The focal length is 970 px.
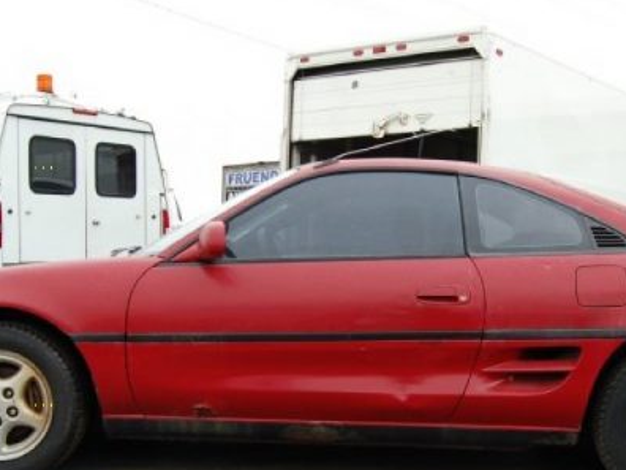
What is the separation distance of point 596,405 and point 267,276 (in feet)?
4.76

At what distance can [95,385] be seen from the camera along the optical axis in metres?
4.08

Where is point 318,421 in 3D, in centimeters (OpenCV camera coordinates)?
(2, 77, 395)

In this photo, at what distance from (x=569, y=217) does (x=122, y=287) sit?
1897 mm

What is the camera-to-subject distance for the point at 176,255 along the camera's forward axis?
4.14 meters

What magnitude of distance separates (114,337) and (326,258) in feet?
3.09

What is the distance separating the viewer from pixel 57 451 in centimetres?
410

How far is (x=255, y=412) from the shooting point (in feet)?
13.1

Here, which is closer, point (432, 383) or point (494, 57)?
point (432, 383)

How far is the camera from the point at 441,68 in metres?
8.37

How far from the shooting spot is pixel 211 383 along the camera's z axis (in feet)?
13.1

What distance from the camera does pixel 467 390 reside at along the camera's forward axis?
3867 mm

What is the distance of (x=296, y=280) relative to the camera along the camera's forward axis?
158 inches

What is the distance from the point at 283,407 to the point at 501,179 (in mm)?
1337

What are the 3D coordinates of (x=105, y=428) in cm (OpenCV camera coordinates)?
(-89, 82, 412)

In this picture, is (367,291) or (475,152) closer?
(367,291)

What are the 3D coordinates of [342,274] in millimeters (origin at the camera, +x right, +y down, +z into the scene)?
(120, 163, 3989)

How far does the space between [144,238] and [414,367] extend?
6.17m

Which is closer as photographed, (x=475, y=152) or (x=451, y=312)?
(x=451, y=312)

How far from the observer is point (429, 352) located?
3882mm

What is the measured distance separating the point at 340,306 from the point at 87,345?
3.53 feet
